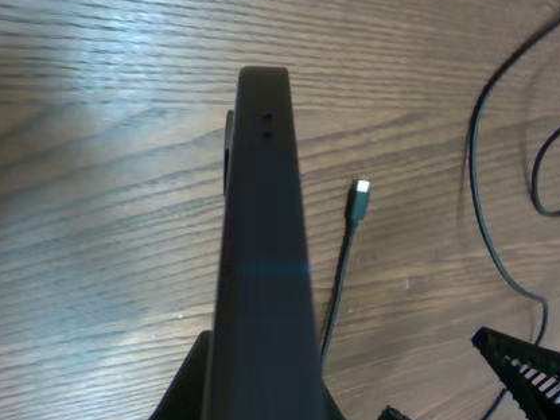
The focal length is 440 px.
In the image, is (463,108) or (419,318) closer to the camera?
(463,108)

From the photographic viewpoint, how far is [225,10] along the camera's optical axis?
0.216 m

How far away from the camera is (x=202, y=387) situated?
0.069 meters

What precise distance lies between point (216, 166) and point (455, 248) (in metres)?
0.239

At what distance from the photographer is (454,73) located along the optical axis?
1.039 ft

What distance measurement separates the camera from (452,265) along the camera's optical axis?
390 millimetres

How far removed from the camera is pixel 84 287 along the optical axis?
0.221 metres

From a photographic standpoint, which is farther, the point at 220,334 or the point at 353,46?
the point at 353,46

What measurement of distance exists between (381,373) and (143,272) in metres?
0.244

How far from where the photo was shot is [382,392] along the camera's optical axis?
0.397 metres

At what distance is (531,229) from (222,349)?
451 millimetres

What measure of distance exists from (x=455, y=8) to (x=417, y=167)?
0.355 feet

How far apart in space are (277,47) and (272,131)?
0.529 feet

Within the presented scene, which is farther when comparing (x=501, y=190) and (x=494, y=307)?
(x=494, y=307)

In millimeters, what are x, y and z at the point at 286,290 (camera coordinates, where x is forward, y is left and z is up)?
(68, -1, -12)

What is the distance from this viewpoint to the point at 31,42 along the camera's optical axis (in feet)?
0.574

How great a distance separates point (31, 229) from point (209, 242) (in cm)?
9.6

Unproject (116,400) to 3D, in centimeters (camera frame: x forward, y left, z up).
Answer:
(25.4, 9.8, -11.4)

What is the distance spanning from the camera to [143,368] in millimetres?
257

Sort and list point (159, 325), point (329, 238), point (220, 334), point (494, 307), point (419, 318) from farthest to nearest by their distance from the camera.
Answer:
1. point (494, 307)
2. point (419, 318)
3. point (329, 238)
4. point (159, 325)
5. point (220, 334)

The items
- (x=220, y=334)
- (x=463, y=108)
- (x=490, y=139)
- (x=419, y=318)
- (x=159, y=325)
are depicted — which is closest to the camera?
(x=220, y=334)

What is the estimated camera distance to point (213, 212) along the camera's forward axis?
0.248m

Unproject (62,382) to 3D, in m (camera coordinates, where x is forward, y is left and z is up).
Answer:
(0.232, 0.120, -0.096)
